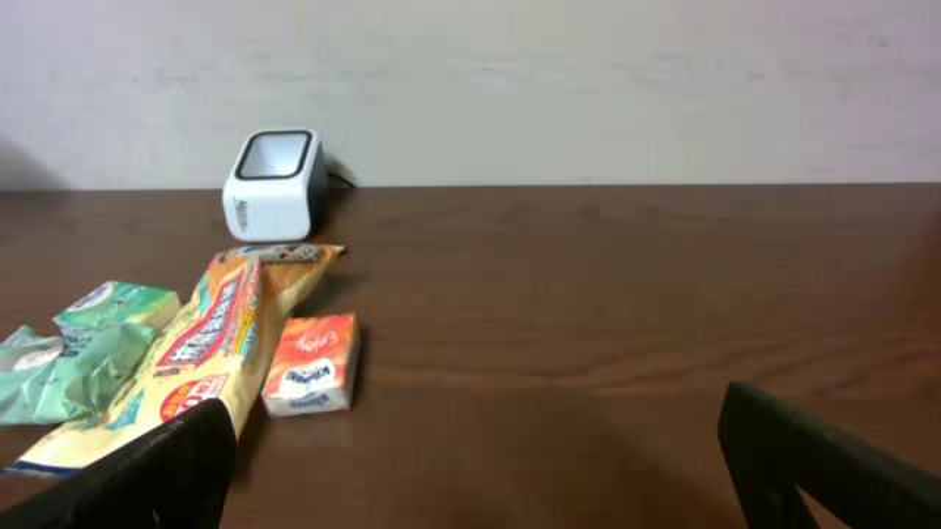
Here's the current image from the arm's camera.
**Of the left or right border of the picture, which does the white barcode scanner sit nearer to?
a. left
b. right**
a. left

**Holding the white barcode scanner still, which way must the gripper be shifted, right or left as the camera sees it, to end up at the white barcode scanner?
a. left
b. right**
a. left

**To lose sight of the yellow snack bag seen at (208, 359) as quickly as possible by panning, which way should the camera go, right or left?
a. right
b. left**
a. right

